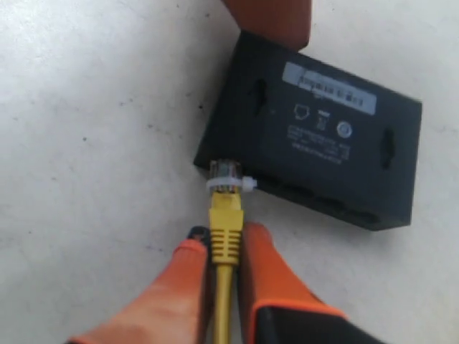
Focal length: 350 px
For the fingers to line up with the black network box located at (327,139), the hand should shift 3.7 cm to the right.
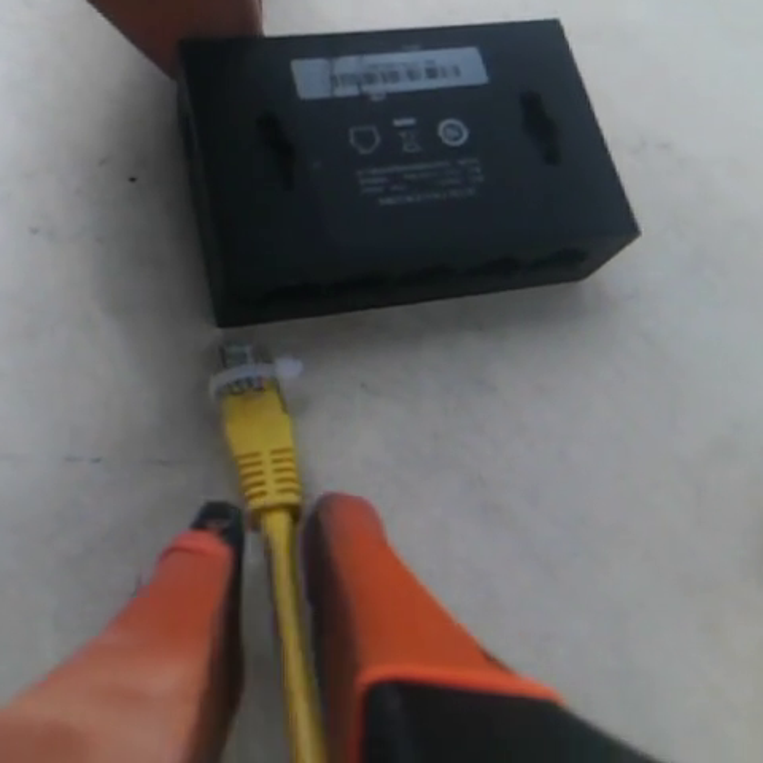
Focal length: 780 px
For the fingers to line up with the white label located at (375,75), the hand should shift 1.9 cm to the right.
